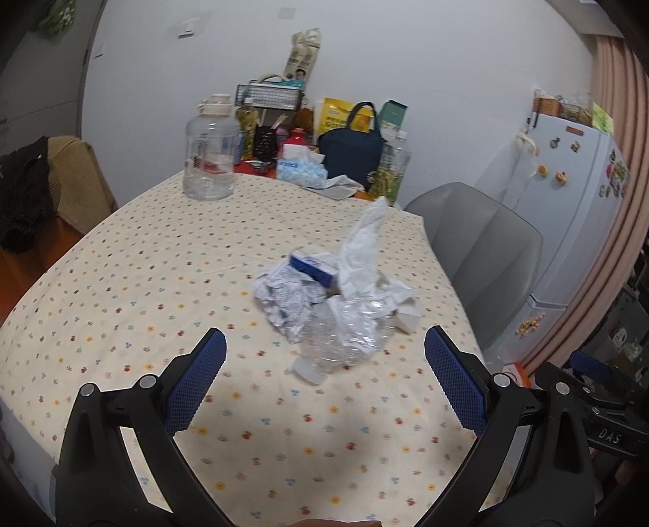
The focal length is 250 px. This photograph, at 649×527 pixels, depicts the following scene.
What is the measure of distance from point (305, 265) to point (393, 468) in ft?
0.726

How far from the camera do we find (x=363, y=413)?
0.199m

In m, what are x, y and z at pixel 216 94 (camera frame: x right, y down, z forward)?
(-0.217, -0.334, 0.389)

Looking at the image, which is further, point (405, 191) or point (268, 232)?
point (405, 191)

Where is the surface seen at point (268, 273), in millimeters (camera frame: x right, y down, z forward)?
(-59, 15, 259)

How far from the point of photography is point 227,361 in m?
0.213

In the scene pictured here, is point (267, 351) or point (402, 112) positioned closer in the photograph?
point (267, 351)

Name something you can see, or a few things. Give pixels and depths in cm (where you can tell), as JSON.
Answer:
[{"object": "clear water jug", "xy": [209, 156]}, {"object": "crushed clear plastic bottle", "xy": [345, 337]}, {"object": "small blue-and-white box", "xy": [312, 266], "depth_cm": 25.9}, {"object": "thin white bag", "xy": [361, 243], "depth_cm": 27.1}, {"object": "bench", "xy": [134, 292], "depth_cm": 23.8}]

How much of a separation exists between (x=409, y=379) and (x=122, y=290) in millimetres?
356

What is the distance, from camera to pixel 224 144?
43.9cm

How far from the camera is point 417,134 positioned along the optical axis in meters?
0.974

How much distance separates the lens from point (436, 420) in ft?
0.653

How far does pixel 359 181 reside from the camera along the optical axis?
0.758m

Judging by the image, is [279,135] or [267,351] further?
[279,135]

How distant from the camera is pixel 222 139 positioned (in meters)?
0.429

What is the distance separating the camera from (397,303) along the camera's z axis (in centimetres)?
26.6

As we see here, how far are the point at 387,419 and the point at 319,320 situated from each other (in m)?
0.119

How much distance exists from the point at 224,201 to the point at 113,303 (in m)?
0.329
